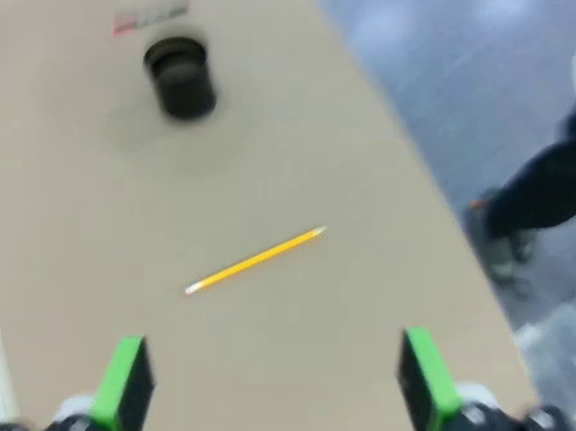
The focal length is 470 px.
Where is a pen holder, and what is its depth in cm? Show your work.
Location: (174, 59)
Edges: (155, 87), (208, 69)
Size in pixels = sqrt((208 - 155)^2 + (87 - 69)^2) = 56 px
Real size ≈ 7.0 cm
Distance = focal length * real size / size in pixels = 470 * 7.0 / 56 = 58.8 cm
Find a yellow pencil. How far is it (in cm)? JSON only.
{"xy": [311, 234], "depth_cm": 55.5}
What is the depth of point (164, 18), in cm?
70.8
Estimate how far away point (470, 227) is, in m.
1.50
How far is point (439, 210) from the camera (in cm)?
56.4
